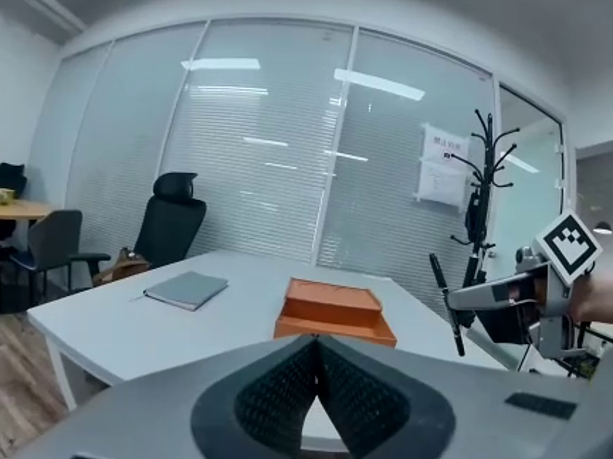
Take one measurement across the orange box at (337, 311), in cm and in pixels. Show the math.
Physical size ≈ 24.9 cm
Edge pixels: (283, 308), (382, 315)
Size in pixels = √((382 - 283)² + (315 - 308)²) = 99 px
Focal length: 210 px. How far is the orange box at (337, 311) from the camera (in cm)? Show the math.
Distance from the camera = focal length · physical size / size in pixels = 210 · 24.9 / 99 = 52.8 cm
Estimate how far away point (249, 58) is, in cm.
117.8
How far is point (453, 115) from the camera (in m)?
1.20
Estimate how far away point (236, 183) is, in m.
1.21
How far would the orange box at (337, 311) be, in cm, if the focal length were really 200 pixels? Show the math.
Distance from the camera = focal length · physical size / size in pixels = 200 · 24.9 / 99 = 50.3 cm
